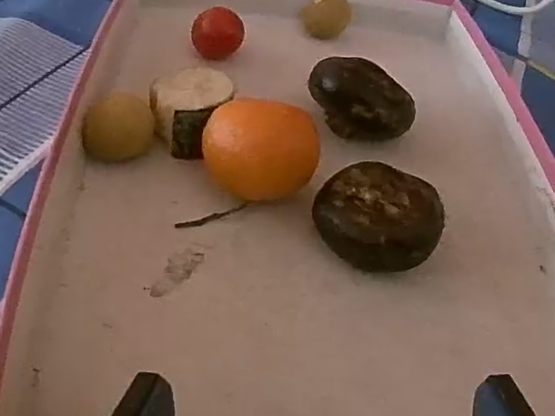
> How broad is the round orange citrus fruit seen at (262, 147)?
40mm
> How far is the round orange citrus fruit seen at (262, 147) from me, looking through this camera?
186mm
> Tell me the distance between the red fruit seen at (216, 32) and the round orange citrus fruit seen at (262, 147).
100mm
